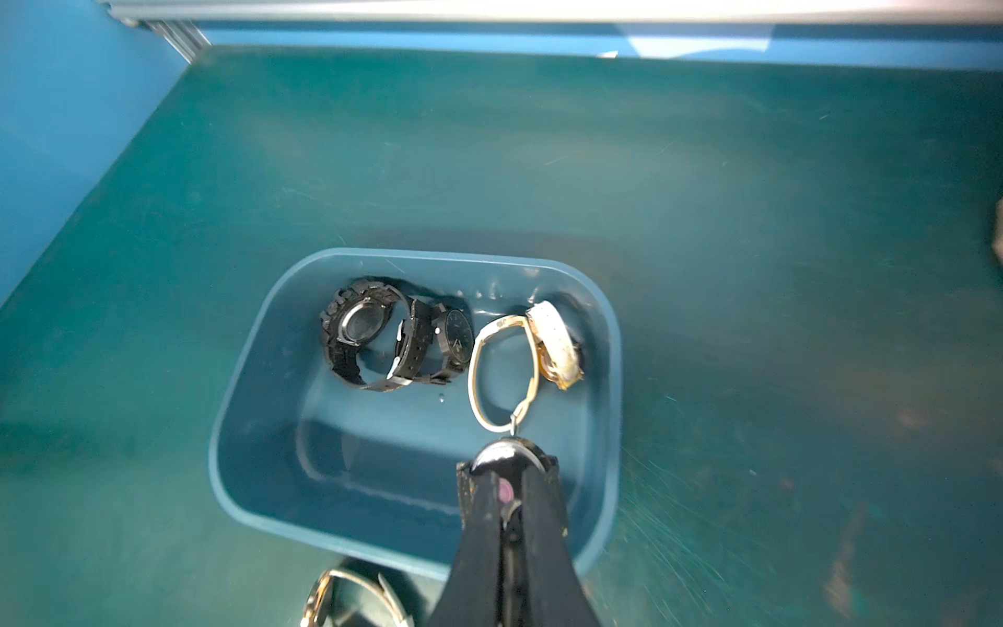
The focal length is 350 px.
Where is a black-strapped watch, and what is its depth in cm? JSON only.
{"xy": [357, 314], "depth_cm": 26.6}
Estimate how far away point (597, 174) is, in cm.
32.6
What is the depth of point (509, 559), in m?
0.070
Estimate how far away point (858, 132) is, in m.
0.300
